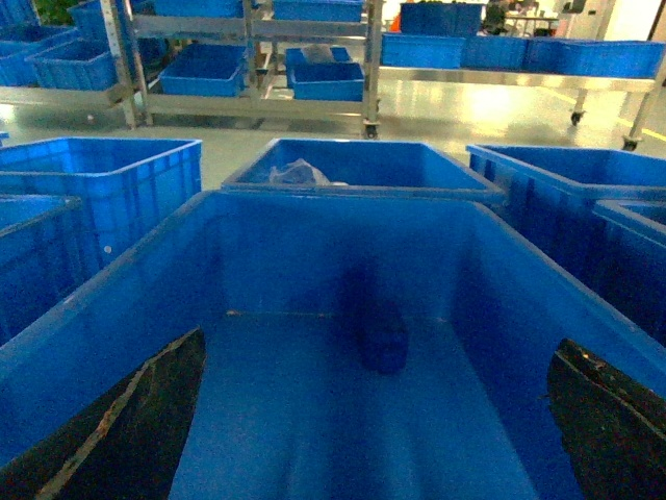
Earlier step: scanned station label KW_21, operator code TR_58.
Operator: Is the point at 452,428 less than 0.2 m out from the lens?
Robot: no
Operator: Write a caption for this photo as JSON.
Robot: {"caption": "A gripper over a large blue bin holding one dark item, with more blue bins around and on metal racks behind"}
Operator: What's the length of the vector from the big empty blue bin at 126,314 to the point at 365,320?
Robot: That's roughly 0.247 m.
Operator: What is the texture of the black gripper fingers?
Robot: They look rough and finely ridged.
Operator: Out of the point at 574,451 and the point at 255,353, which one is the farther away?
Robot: Looks like the point at 255,353.
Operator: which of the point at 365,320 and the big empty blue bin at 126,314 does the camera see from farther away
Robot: The point at 365,320, I'd say.
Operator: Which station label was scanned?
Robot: Station label KW_21
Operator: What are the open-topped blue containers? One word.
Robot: Bins
